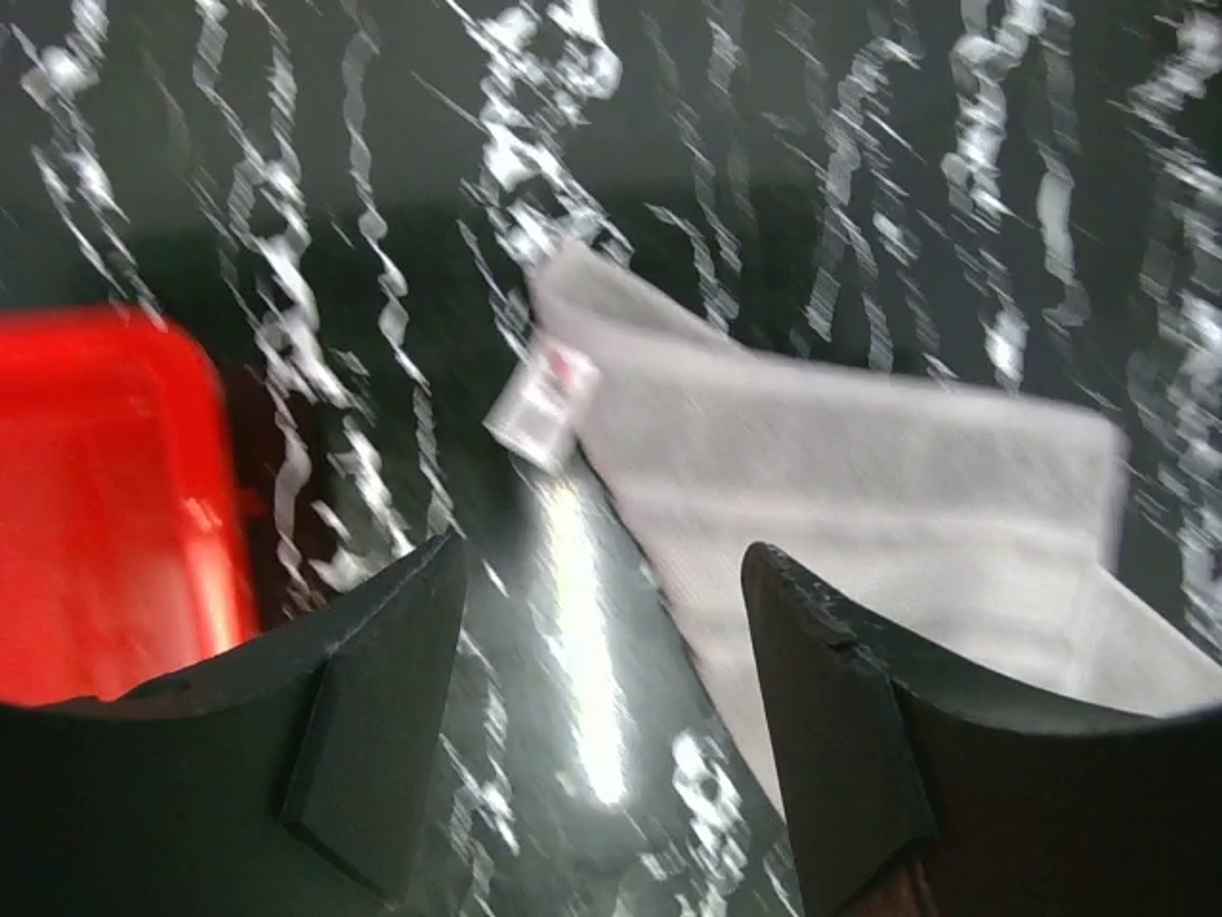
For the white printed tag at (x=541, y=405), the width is 1.3 in.
